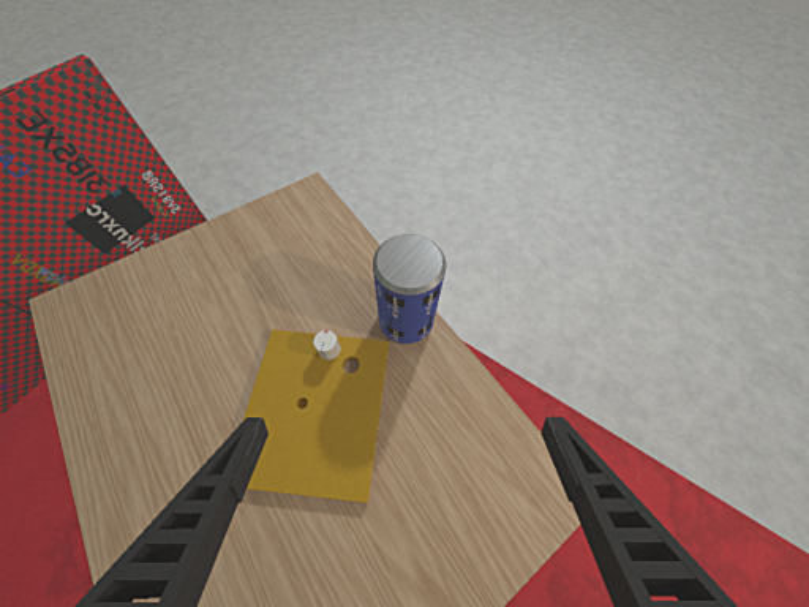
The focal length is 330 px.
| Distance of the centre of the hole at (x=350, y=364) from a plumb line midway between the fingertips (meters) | 0.110 m |
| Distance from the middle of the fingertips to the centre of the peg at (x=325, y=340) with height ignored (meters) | 0.138 m |
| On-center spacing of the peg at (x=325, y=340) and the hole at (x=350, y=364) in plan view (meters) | 0.030 m |
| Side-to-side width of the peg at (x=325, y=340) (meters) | 0.023 m |
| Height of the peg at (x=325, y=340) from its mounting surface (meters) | 0.027 m |
